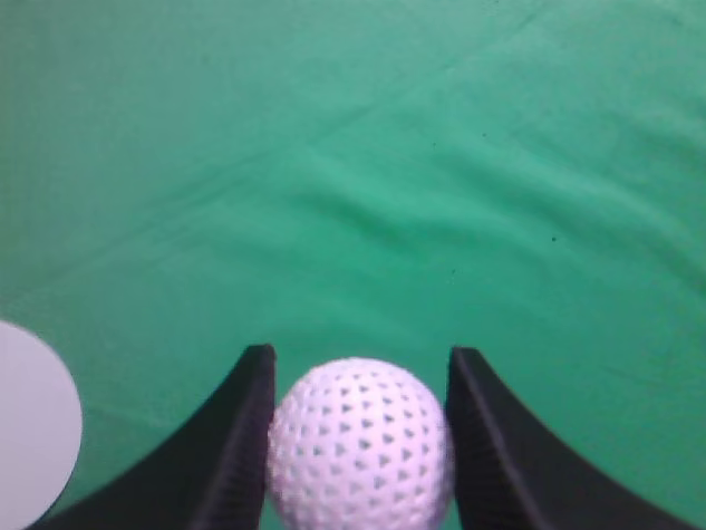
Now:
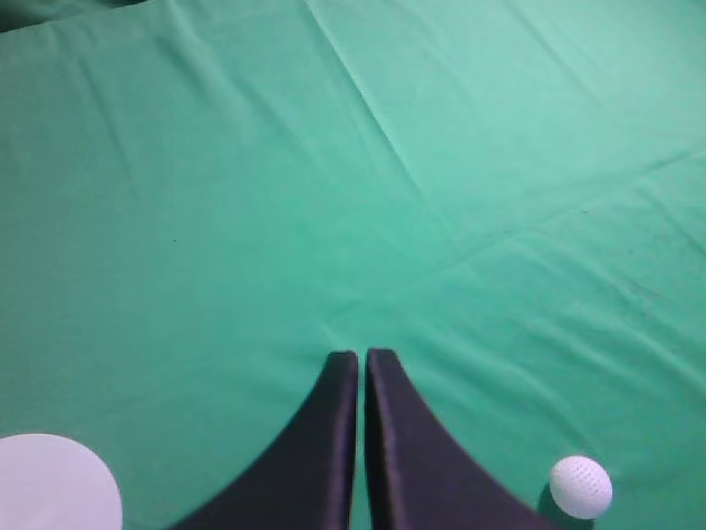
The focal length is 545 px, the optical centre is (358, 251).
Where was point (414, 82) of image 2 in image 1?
out of view
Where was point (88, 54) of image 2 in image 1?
out of view
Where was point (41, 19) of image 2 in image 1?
out of view
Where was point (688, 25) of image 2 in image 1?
out of view
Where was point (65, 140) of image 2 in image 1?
out of view
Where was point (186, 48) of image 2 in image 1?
out of view
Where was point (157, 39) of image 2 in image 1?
out of view
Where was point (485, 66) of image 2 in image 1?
out of view
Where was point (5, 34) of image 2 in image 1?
out of view
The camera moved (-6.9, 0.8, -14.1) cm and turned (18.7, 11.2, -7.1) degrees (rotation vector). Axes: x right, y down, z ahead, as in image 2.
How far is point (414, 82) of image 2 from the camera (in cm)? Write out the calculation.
Match in image 1: out of view, so can't triangulate
Depth ~ 48.1 cm
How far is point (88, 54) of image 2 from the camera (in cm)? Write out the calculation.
Match in image 1: out of view, so can't triangulate
Depth ~ 44.8 cm
